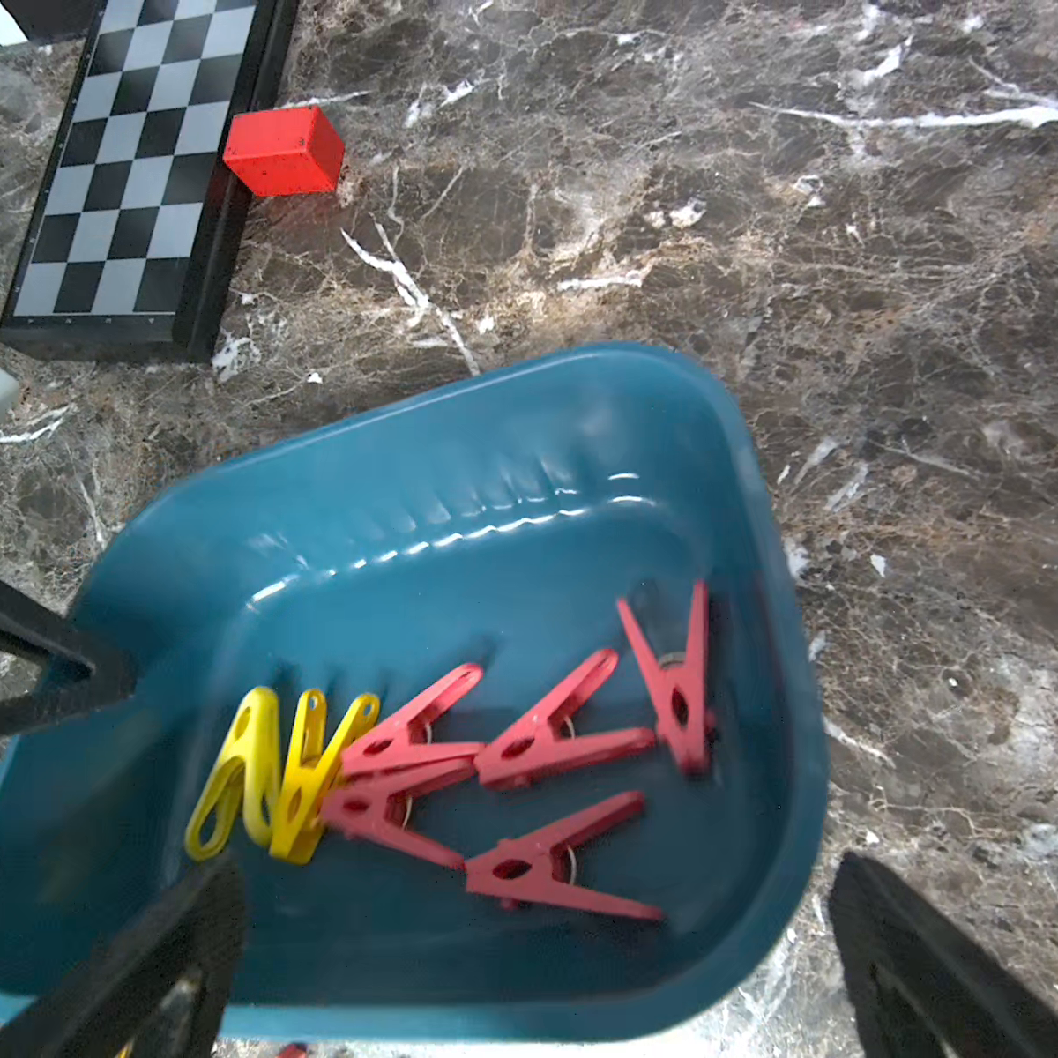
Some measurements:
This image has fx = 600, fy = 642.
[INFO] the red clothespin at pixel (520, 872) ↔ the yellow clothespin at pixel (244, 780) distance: 11.4 cm
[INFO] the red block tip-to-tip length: 6.7 cm
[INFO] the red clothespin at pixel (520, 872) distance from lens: 19.2 cm
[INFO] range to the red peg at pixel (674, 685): 19.6 cm
